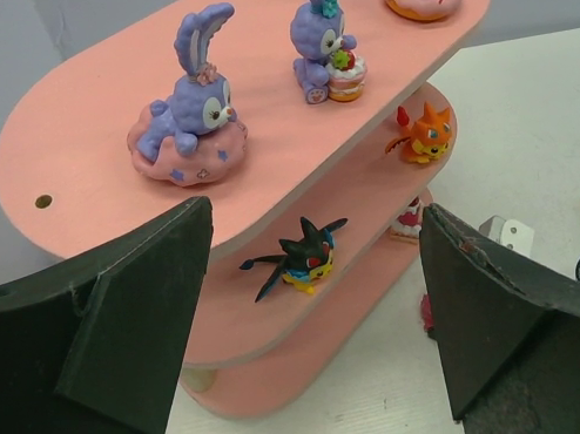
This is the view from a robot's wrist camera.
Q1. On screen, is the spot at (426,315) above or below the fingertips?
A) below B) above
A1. A

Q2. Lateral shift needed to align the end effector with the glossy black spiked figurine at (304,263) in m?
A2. 0.015 meters left

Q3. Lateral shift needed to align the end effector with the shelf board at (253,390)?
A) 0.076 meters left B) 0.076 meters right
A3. A

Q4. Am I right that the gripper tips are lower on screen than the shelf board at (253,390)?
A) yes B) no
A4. B

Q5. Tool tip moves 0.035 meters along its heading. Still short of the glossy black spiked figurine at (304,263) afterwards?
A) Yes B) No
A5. A

